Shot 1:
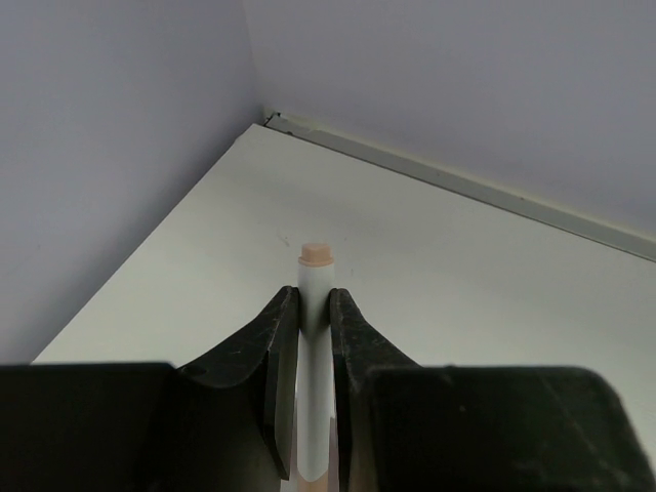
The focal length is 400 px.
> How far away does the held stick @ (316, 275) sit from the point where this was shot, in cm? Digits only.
15
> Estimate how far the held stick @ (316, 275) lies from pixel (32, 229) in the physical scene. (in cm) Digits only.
29
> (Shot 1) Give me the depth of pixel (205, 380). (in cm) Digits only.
7
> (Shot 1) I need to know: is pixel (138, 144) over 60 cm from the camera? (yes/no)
No.
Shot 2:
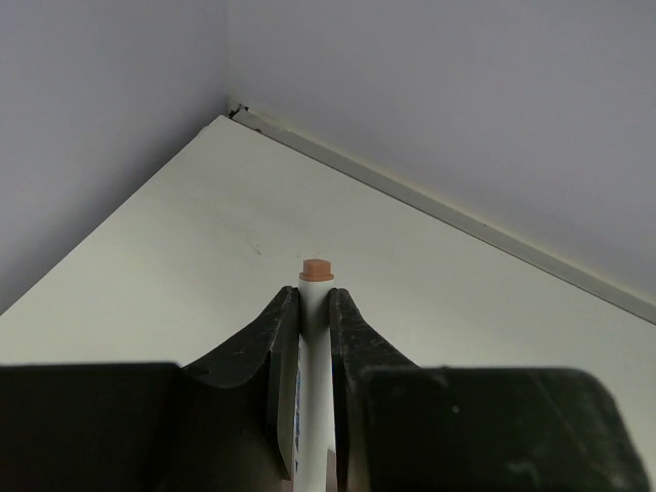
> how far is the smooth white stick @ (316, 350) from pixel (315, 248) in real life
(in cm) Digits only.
23
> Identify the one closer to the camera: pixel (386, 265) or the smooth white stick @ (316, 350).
smooth white stick @ (316, 350)
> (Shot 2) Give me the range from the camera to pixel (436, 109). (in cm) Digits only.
39
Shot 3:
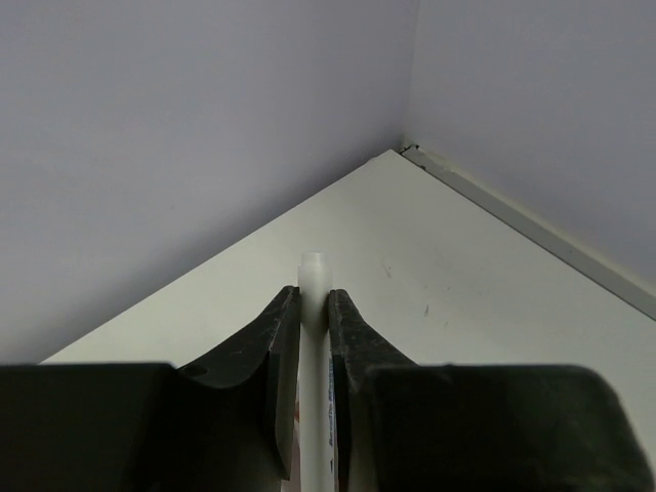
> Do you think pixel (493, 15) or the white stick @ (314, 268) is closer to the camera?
white stick @ (314, 268)
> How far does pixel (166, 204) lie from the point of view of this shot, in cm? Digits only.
35
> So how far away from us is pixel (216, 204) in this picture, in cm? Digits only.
39
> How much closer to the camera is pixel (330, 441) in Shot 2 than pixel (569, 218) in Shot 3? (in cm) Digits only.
25
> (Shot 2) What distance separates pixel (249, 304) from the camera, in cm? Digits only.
33
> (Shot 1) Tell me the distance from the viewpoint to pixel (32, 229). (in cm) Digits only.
31
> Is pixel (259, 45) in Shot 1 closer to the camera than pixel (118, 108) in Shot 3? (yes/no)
No.
